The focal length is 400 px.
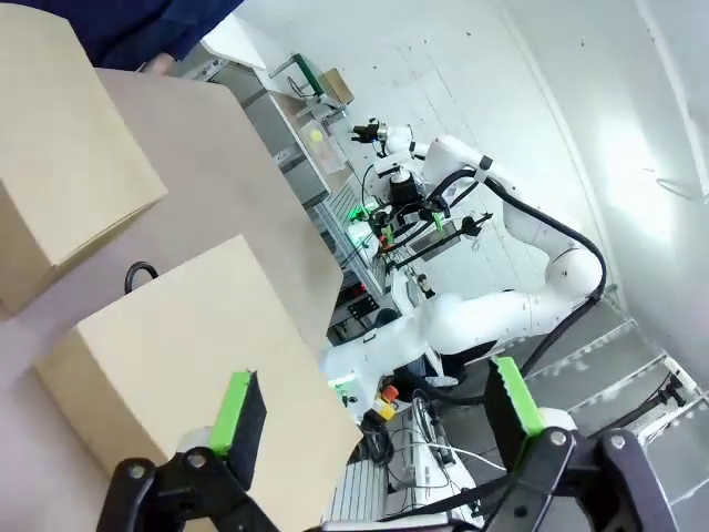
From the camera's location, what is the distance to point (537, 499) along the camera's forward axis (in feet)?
0.23

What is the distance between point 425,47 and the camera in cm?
323.1

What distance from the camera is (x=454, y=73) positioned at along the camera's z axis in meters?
3.25

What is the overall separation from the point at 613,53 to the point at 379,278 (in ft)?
6.99

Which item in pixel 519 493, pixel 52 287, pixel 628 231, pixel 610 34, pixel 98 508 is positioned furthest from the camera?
pixel 628 231

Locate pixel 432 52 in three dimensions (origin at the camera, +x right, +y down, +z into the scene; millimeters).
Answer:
(710, -1992, 3235)

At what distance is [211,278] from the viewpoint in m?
0.38

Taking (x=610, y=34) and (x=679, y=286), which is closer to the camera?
(x=610, y=34)

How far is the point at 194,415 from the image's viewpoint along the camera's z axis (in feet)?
0.89

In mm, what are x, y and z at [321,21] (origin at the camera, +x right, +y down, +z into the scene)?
(-311, -2383, 3309)

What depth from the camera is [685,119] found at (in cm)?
157.2

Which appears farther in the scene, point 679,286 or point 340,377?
point 679,286

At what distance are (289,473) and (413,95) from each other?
11.690 ft

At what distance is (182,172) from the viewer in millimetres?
569

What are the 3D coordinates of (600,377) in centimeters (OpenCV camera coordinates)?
(216.9, 92.7, 299.1)

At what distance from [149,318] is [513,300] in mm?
757

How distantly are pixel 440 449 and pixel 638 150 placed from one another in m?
2.44

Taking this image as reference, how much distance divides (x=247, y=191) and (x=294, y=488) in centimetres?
57.6

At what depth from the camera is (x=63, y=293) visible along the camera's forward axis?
291 millimetres

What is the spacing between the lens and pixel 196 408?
0.28m

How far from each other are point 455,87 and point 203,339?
3.58m

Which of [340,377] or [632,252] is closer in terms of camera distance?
[340,377]

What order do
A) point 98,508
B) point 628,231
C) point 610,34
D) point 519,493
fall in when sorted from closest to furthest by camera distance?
point 519,493
point 98,508
point 610,34
point 628,231
